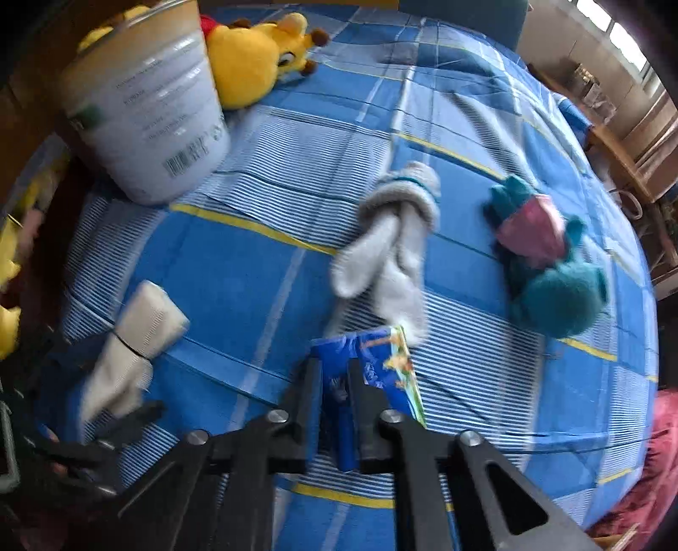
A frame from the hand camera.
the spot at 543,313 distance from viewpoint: 14.0 centimetres
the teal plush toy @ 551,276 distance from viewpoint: 13.9 centimetres
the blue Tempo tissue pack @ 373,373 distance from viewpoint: 12.0 centimetres
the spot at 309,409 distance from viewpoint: 8.3 centimetres
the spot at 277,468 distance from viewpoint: 6.5 centimetres
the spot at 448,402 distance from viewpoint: 15.3 centimetres
